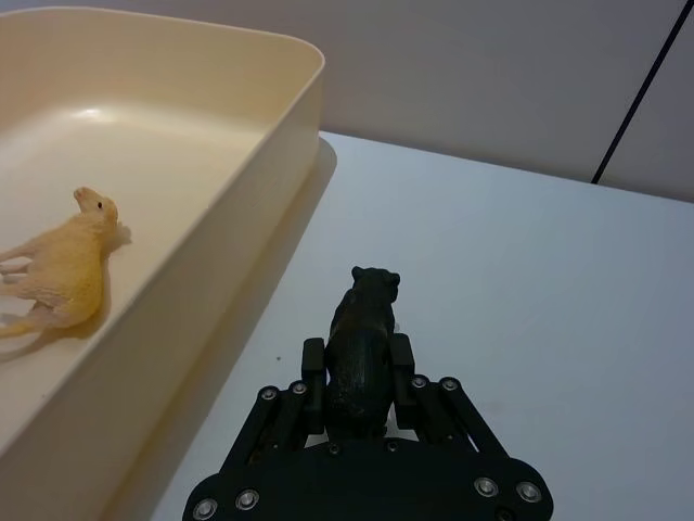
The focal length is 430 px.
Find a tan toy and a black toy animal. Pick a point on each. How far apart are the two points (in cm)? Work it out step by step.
Tan toy: at (65, 271), depth ~ 20.5 cm
Black toy animal: at (367, 320), depth ~ 16.7 cm
Offset in the image plane ~ 14.5 cm
Depth offset = 20.5 - 16.7 = 3.8 cm
Straight-line distance = sqrt(offset in the image plane**2 + depth offset**2) = sqrt(14.5**2 + 3.8**2) = 15.0 cm
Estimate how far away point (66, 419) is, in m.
0.113
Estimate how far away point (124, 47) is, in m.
0.331
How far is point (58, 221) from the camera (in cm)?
27.2
